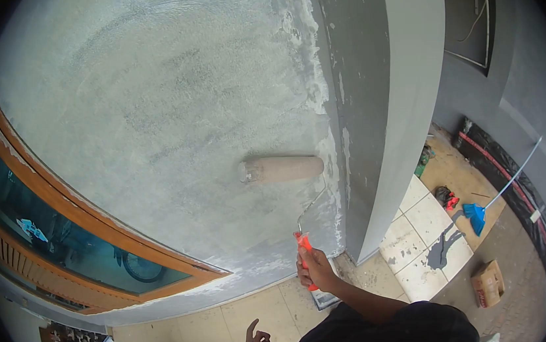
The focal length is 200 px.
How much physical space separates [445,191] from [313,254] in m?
1.75

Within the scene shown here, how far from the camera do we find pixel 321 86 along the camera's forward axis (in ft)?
1.33

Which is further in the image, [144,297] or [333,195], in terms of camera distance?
[144,297]

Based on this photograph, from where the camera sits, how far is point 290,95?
40.1 cm

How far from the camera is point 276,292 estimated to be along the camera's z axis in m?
1.39

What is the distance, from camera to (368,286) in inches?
48.03

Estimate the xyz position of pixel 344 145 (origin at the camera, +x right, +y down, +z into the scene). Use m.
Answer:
(0.201, -0.073, 0.540)

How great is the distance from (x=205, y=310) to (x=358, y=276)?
4.315ft

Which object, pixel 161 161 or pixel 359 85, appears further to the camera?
pixel 161 161

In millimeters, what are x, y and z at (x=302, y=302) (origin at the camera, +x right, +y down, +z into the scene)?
(222, 1002, 1296)

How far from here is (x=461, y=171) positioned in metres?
1.42

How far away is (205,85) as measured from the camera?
324mm

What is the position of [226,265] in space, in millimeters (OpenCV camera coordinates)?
(-225, 448, 872)

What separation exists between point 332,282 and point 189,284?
859 mm

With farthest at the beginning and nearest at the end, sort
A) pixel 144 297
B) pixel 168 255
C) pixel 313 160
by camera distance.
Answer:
pixel 144 297 > pixel 168 255 > pixel 313 160

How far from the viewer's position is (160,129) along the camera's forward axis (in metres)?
0.34

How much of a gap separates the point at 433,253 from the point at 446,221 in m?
0.32

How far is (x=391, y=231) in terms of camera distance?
1.43 metres

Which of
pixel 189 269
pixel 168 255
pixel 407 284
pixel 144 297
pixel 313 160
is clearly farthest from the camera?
pixel 407 284

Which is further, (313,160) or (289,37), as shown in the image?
(313,160)

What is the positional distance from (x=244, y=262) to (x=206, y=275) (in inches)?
8.40

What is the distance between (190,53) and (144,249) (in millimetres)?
641

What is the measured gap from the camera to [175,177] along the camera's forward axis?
0.43 meters
